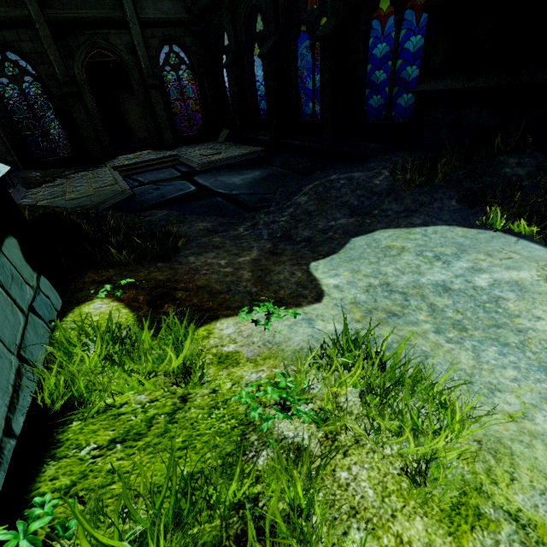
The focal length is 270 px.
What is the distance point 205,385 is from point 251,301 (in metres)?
1.21

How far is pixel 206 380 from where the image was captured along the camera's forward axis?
6.21 ft

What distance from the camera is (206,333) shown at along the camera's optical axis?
252 centimetres

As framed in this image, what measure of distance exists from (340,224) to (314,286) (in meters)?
2.18

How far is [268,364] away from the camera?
219 centimetres

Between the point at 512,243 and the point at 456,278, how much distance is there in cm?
124

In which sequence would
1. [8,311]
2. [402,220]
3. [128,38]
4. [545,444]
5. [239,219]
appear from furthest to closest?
1. [128,38]
2. [239,219]
3. [402,220]
4. [8,311]
5. [545,444]

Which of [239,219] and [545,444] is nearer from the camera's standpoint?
[545,444]

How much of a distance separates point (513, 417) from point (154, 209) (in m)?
8.26

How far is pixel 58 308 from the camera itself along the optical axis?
2766 mm

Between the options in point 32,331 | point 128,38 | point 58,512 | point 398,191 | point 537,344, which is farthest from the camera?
point 128,38

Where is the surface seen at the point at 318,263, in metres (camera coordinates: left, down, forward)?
(-0.66, -0.14, 4.01)

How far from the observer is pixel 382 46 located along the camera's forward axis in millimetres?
18078

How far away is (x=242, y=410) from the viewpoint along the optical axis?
68.4 inches

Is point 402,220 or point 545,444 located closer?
point 545,444

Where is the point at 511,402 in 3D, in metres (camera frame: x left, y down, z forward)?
(-1.62, 0.88, 1.86)

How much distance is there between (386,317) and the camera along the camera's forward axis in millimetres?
2928

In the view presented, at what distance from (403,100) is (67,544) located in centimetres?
2203

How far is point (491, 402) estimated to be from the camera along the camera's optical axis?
186 cm

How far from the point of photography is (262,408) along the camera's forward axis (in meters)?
1.69

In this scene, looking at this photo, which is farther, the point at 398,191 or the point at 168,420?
the point at 398,191

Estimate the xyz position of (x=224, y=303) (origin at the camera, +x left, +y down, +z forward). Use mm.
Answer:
(550, 340, 3061)

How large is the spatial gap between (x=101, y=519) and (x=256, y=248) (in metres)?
3.94
